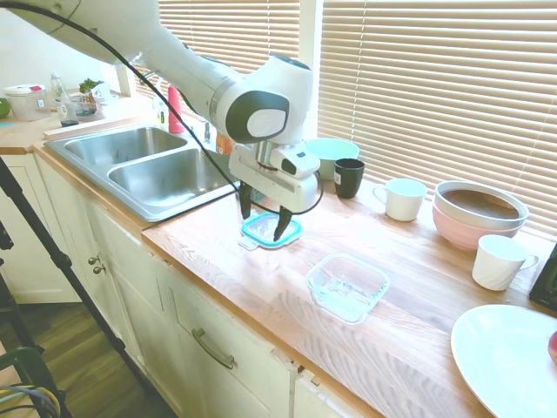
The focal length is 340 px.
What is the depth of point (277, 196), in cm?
65.1
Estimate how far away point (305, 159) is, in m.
0.602
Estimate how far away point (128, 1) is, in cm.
32.2
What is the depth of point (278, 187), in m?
0.641
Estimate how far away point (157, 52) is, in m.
0.475
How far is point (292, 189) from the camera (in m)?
0.623
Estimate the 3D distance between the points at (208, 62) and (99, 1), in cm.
25.1
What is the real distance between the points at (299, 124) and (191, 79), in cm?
18.8
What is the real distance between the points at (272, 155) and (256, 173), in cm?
8.5
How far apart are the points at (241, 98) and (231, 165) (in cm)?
23.6
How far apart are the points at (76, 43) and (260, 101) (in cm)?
23.3
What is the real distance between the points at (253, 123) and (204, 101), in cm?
9.0
